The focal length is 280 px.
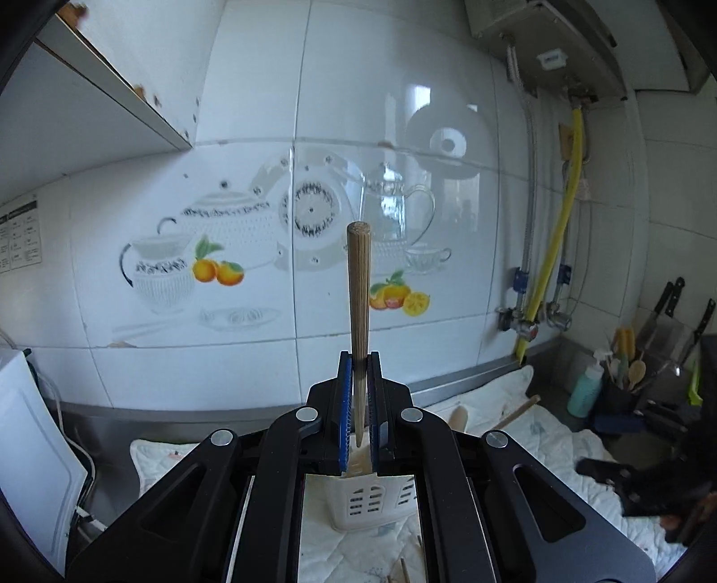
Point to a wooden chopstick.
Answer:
(359, 277)

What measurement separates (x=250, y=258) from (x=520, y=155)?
0.49 metres

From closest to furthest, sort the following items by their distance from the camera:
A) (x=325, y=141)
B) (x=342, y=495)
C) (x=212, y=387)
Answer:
1. (x=342, y=495)
2. (x=325, y=141)
3. (x=212, y=387)

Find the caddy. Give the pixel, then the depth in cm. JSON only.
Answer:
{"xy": [368, 498], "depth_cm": 24.5}

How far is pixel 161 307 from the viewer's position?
282 mm

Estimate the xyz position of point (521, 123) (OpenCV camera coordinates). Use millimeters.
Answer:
(304, -318, 389)

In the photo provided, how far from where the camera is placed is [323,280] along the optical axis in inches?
13.67

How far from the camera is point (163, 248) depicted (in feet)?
0.87

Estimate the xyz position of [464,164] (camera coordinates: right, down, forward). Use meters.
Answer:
(0.158, -0.193, 0.372)

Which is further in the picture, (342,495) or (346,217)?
(346,217)

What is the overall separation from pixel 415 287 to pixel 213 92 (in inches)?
15.14

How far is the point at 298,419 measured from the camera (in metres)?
0.07

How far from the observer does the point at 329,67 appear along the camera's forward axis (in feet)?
0.89

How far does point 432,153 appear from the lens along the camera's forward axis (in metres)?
0.35

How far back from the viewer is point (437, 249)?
392mm

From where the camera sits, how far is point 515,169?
1.338ft

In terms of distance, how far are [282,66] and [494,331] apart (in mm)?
557

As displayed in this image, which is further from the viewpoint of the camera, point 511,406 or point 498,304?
point 511,406

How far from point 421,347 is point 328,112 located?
0.37m
